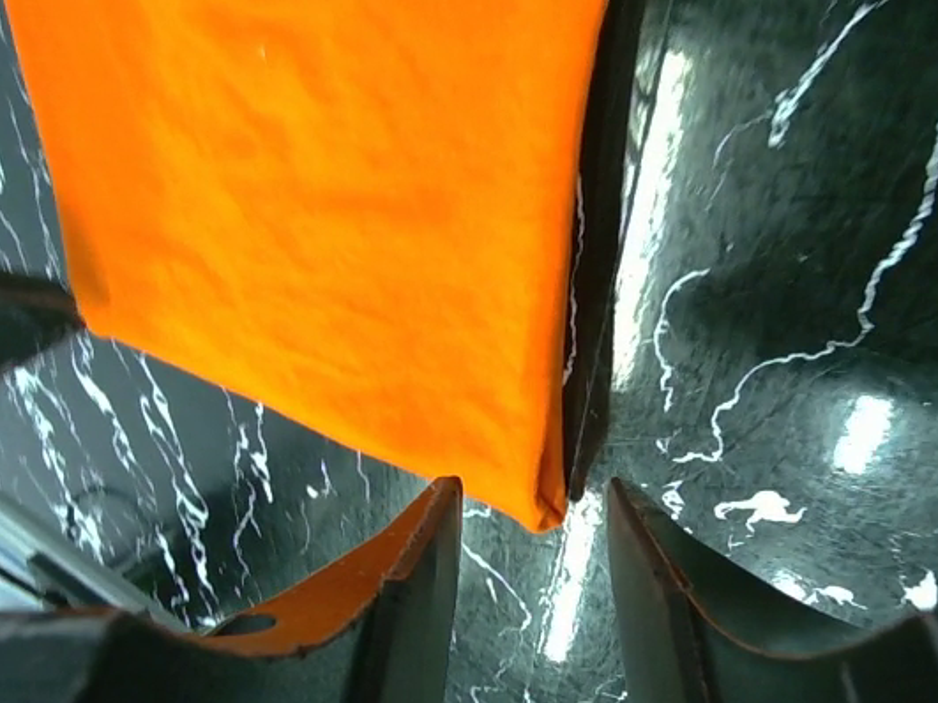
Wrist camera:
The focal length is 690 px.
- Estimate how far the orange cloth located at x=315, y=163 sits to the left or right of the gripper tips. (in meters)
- Estimate: 0.06 m left.
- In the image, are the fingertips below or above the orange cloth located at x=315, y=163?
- The fingertips appear below the orange cloth located at x=315, y=163 in the image.
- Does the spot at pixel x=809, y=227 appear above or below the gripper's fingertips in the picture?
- The spot at pixel x=809, y=227 appears above the gripper's fingertips in the picture.
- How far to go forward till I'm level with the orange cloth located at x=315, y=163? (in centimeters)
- The orange cloth located at x=315, y=163 is 9 cm ahead.
